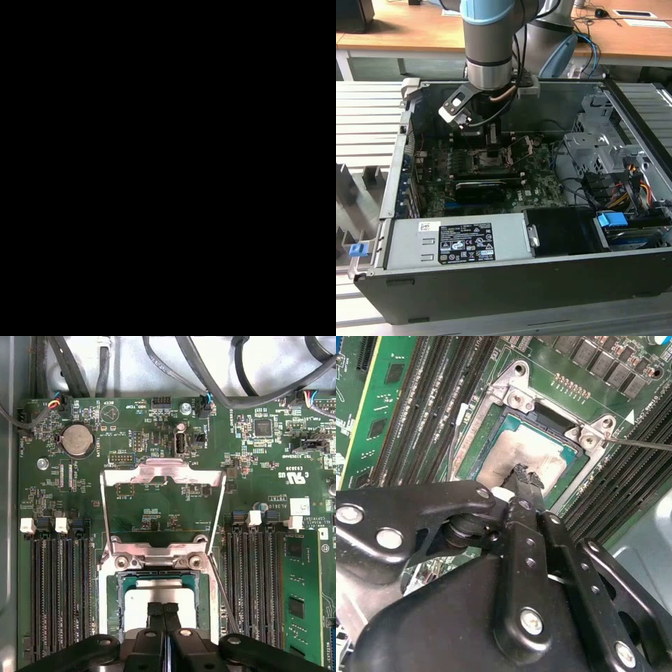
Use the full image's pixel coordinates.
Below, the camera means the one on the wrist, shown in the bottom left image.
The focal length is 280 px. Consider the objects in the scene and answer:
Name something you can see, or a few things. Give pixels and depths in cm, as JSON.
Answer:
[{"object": "single cpu cover", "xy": [162, 472], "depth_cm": 13.3}]

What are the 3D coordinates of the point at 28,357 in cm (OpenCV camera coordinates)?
(-9.9, -10.5, 19.1)

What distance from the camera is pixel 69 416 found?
0.591 feet

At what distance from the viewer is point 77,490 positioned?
0.177m

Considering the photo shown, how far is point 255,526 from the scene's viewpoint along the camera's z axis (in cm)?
17.9

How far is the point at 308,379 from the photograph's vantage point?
0.182 meters

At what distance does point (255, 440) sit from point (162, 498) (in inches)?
2.87

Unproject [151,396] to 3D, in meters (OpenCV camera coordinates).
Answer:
(-0.012, -0.077, 0.199)

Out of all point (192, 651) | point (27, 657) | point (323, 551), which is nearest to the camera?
point (192, 651)

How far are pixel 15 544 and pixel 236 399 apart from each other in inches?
6.74

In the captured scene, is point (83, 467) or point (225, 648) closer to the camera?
point (225, 648)

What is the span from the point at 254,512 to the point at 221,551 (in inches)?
1.32

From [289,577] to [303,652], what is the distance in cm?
4.2

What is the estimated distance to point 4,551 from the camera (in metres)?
0.160

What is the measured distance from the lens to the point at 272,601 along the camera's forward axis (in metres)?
0.180

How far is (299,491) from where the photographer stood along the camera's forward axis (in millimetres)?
190

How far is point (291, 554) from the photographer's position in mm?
169

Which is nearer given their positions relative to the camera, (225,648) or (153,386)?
(225,648)
